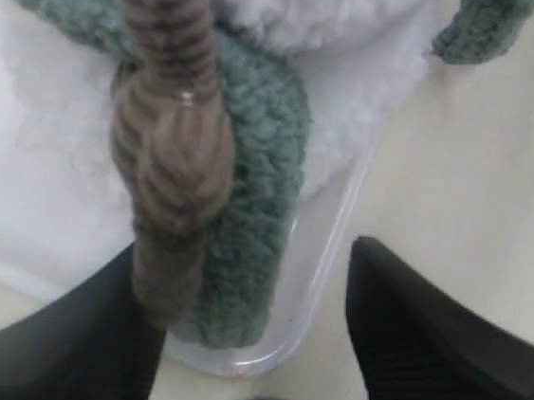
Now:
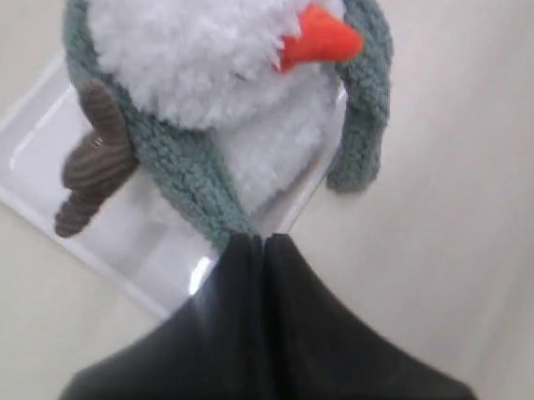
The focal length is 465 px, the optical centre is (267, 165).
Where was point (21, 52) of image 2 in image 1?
out of view
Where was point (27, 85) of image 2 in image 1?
out of view
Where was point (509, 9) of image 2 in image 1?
out of view
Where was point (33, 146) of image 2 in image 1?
out of view
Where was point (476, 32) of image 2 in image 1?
out of view
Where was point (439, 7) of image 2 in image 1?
out of view
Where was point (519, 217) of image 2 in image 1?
out of view
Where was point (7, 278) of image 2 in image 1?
out of view
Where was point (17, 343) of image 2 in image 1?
out of view
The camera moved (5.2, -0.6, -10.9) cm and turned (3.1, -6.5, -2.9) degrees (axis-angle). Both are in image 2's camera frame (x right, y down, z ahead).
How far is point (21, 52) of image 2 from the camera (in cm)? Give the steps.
Match in image 1: out of view, so can't triangulate
Estimated depth: about 35.4 cm
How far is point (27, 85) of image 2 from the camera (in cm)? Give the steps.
Match in image 1: out of view, so can't triangulate
Estimated depth: about 34.7 cm
